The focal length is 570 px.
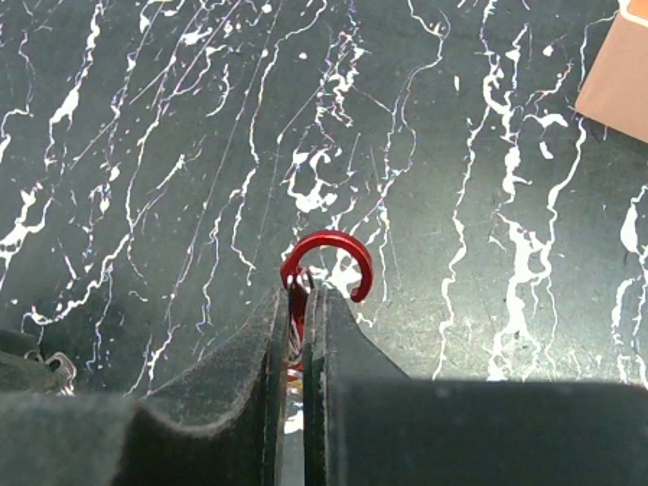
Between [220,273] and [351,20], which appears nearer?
[220,273]

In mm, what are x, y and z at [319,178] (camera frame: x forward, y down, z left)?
(348, -40, 3)

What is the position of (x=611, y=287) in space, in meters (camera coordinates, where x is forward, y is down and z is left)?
(0.301, 0.024, -0.154)

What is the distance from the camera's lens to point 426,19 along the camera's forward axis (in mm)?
366

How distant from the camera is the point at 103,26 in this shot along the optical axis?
410 mm

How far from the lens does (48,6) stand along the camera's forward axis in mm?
425

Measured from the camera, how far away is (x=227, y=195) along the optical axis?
0.35m

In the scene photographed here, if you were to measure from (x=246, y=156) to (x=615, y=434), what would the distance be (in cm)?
33.6

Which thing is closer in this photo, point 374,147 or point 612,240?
point 612,240

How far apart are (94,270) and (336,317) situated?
277 mm

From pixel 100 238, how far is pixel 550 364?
277 mm

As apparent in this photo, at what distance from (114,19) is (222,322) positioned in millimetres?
241

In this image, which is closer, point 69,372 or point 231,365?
point 231,365

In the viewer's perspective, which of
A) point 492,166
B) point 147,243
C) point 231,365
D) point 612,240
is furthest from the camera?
point 147,243

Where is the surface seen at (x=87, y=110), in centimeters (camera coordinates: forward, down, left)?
(39.1, -9.2, 16.3)

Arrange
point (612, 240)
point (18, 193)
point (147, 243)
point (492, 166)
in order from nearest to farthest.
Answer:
point (612, 240) → point (492, 166) → point (147, 243) → point (18, 193)

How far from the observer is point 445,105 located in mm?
347

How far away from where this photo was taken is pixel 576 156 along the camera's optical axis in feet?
1.06

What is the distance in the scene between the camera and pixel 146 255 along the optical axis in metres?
0.35

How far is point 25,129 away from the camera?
15.60 inches

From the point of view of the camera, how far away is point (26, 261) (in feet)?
1.20

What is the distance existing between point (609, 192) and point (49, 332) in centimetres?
34.2

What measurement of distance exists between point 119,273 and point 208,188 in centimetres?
7.6
